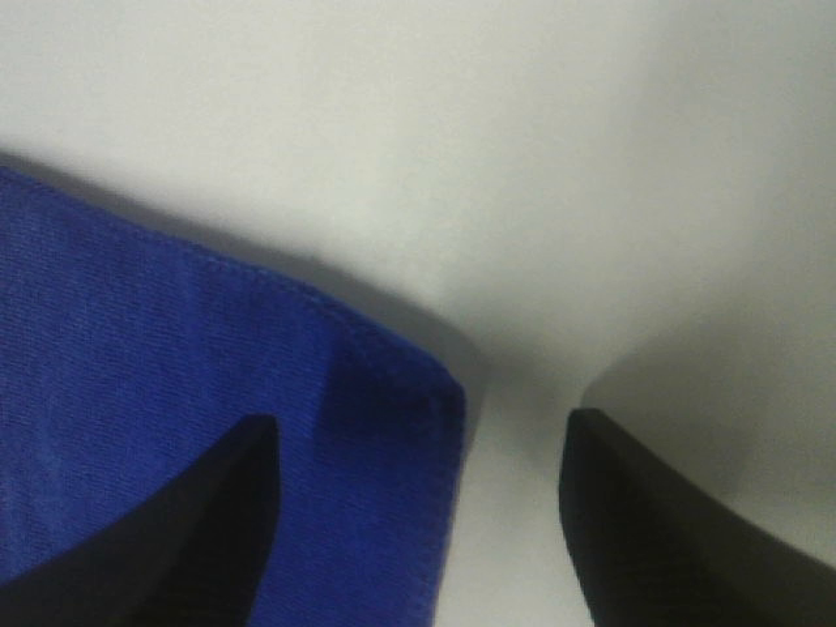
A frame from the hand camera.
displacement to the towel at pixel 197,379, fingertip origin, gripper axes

left 5 cm, up 0 cm and forward 3 cm

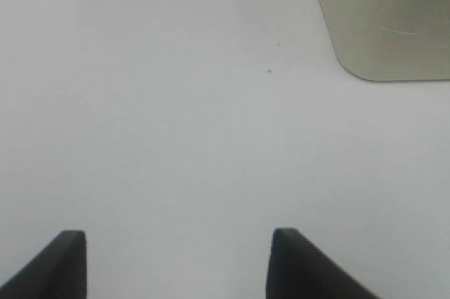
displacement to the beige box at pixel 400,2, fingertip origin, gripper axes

right 16 cm, up 4 cm and forward 25 cm

